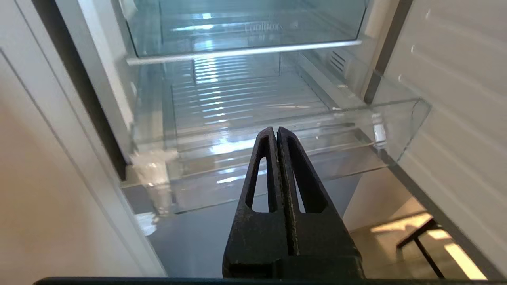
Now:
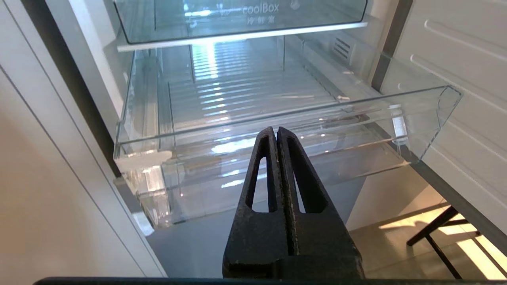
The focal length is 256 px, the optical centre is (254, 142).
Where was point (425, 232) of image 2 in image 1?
[414, 236]
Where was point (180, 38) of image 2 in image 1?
[184, 52]
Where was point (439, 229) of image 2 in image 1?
[428, 233]
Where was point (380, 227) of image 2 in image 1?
[371, 230]
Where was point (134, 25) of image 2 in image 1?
[143, 40]
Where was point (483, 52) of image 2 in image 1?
[462, 79]
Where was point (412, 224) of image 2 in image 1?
[402, 227]
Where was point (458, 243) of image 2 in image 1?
[446, 247]
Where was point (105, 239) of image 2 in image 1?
[107, 238]
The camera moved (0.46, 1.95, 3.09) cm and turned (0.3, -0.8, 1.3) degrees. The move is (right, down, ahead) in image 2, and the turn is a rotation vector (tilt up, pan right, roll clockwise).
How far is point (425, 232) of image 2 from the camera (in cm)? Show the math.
Match in image 1: (414, 236)
Lens distortion: small
Corrected for the turn = (414, 236) rotated by (-0.3, 0.8, -1.3) degrees = (421, 235)
Disparity in x = 421 − 425 = -4 px, too small to triangulate
Estimated depth ≈ 109.7 cm
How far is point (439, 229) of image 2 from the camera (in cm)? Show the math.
Match in image 1: (428, 233)
Lens distortion: small
Corrected for the turn = (428, 233) rotated by (-0.3, 0.8, -1.3) degrees = (436, 231)
Disparity in x = 436 − 439 = -3 px, too small to triangulate
Estimated depth ≈ 122.7 cm
